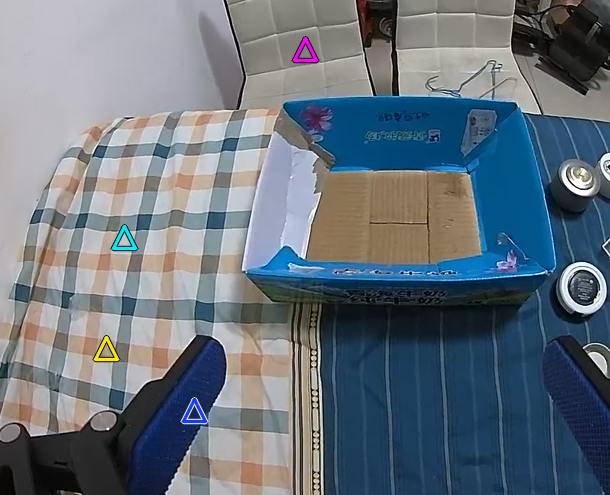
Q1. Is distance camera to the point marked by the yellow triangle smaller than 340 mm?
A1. No

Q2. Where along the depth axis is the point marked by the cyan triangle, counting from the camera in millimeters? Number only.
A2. 628

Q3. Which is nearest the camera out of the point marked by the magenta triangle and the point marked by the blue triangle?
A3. point marked by the blue triangle

